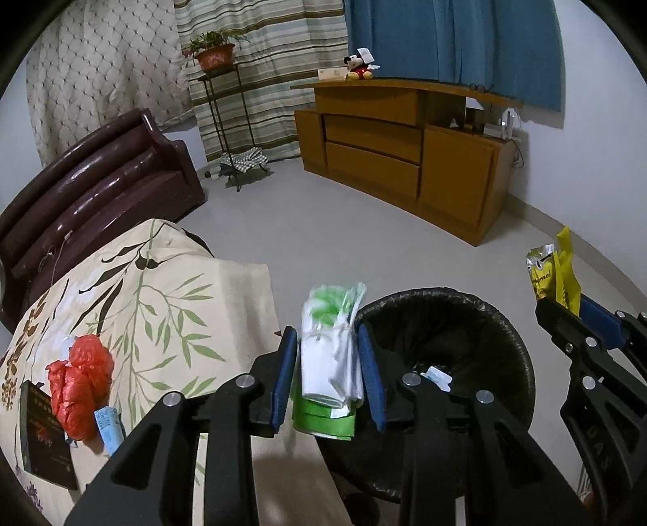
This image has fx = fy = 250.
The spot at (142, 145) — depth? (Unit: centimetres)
I'd estimate 143.2 centimetres.
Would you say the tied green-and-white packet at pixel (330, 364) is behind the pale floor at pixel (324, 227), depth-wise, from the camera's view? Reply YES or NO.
NO
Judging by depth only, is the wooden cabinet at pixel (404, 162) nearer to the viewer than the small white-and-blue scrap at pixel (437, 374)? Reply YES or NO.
NO
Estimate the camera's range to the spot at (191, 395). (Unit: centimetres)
Roughly 12.2 centimetres from the viewpoint.
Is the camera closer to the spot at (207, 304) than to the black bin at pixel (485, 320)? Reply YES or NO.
YES
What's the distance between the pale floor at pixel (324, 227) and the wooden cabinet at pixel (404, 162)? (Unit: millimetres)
They're about 519 millimetres apart.
